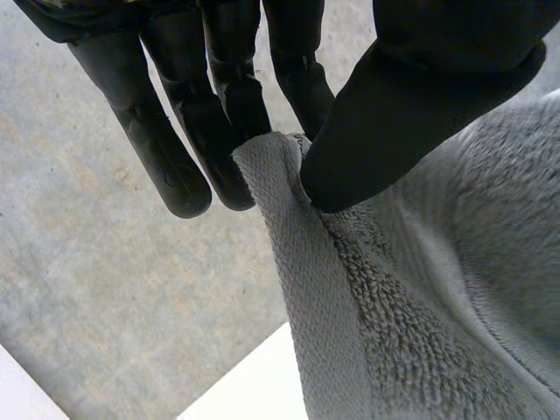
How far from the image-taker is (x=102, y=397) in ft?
1.960

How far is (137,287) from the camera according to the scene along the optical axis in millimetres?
616

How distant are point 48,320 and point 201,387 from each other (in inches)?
11.47

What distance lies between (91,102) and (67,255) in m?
0.272

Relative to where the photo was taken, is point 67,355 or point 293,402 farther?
point 67,355

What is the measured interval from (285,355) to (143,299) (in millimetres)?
272

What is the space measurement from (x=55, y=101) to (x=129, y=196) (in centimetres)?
20.4

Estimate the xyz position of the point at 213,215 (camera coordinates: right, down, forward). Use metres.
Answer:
(-0.128, 0.005, 0.649)

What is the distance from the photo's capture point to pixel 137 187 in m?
0.620

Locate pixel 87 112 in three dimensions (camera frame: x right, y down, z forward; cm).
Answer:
(-34.2, -17.8, 60.4)

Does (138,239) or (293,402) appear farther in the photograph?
(138,239)

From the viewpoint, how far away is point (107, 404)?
59.8 cm

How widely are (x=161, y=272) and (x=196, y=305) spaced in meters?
0.089

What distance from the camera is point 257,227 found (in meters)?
0.667

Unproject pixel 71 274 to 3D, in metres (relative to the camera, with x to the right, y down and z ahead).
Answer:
(-0.364, 0.107, 0.593)

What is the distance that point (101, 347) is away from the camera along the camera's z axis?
600 mm

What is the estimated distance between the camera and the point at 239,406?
1.710 ft

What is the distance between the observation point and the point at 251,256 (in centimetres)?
66.4

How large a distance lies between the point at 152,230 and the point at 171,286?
0.109 metres

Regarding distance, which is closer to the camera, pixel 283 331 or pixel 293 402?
pixel 293 402

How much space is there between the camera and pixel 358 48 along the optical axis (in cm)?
72.4
